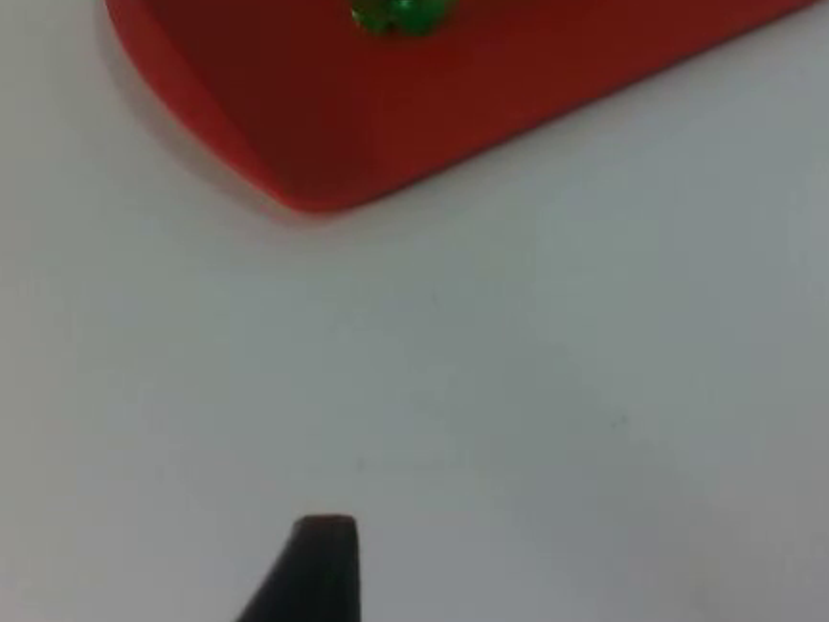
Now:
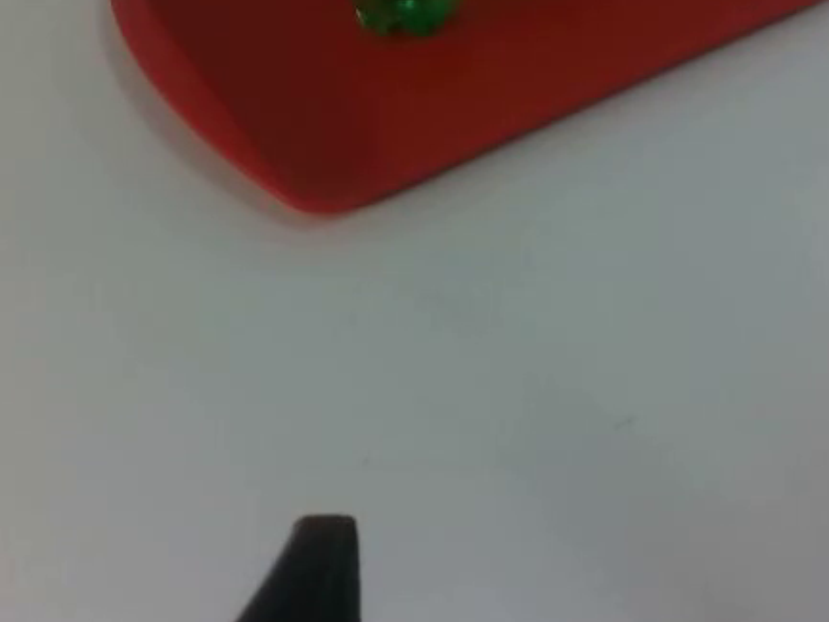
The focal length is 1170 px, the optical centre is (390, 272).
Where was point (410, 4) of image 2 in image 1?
[406, 4]
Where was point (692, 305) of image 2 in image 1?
[688, 305]
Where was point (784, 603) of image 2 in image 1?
[781, 603]
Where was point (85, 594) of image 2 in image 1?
[80, 596]
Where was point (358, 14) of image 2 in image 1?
[354, 14]
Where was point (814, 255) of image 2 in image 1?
[811, 255]
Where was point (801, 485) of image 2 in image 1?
[798, 484]
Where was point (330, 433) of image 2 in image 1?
[326, 434]
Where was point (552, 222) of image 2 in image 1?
[548, 223]
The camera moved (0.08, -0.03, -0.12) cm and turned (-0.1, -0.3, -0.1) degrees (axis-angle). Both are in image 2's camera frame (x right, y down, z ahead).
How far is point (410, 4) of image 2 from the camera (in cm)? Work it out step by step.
Same point in image 1: (406, 4)
Lens distortion: small
Without the rotation = (406, 4) rotated by (0.1, 0.3, 0.1) degrees = (413, 2)
Parallax in x = 413 - 410 = 3 px, too small to triangulate
Depth ≈ 60.0 cm
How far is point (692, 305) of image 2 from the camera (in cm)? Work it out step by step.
Same point in image 1: (688, 305)
Lens distortion: small
Without the rotation = (688, 305) rotated by (0.1, 0.3, 0.1) degrees = (694, 304)
Parallax in x = 694 - 692 = 2 px, too small to triangulate
Depth ≈ 49.8 cm
